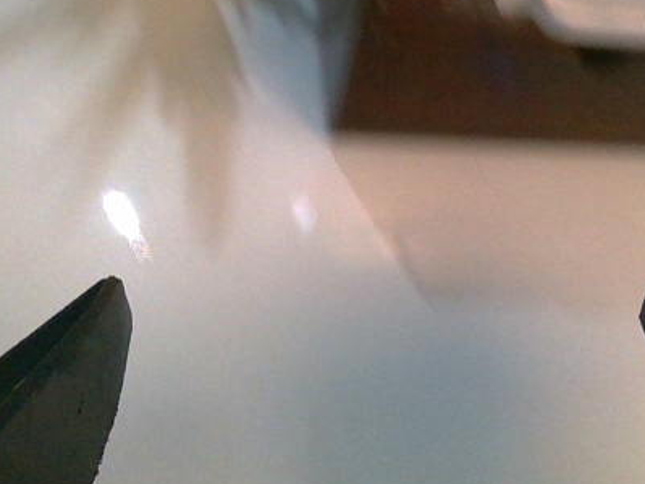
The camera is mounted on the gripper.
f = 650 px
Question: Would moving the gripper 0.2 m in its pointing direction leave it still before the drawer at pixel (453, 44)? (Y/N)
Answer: Y

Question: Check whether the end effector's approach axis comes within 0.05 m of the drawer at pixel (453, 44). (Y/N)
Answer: N

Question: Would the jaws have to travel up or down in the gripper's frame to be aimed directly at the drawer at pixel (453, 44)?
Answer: down

